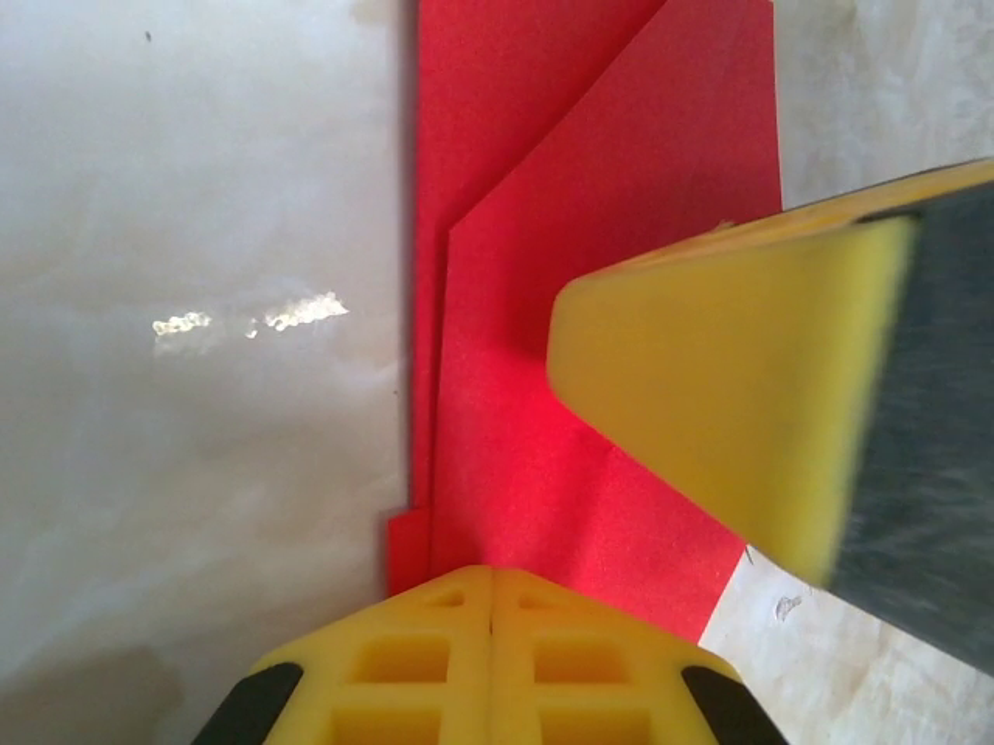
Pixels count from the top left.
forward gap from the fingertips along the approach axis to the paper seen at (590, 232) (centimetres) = 3.3
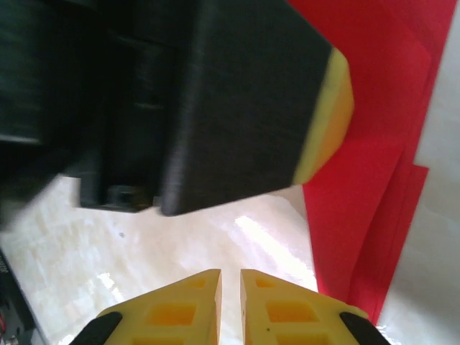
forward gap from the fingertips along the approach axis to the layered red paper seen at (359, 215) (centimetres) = 1.8
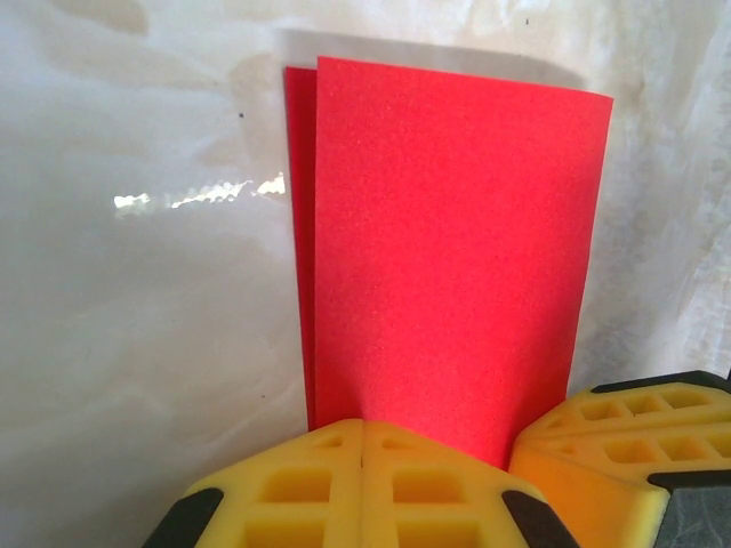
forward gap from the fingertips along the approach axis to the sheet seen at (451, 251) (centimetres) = 2.2
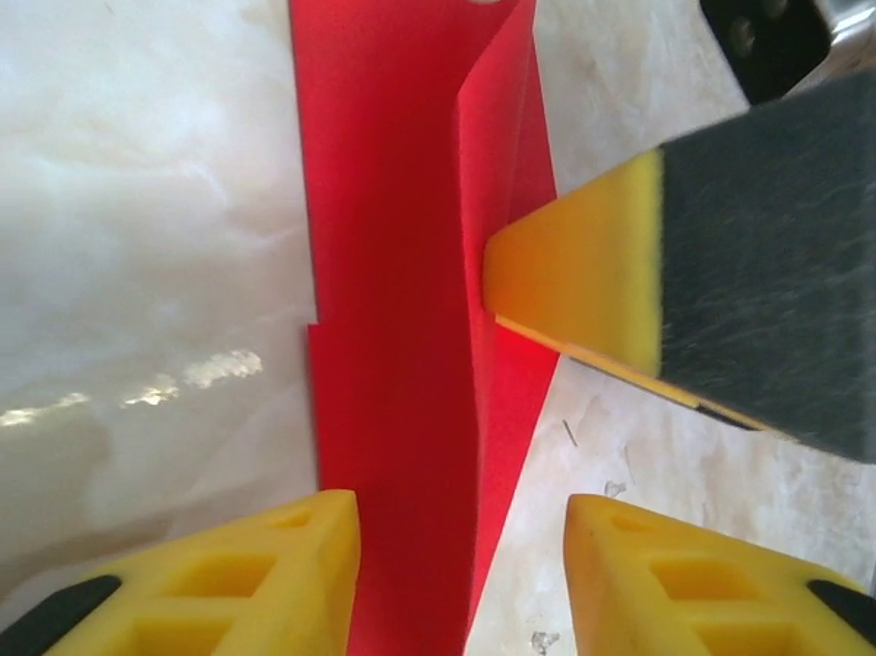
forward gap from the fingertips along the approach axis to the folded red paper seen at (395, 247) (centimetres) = 4.1
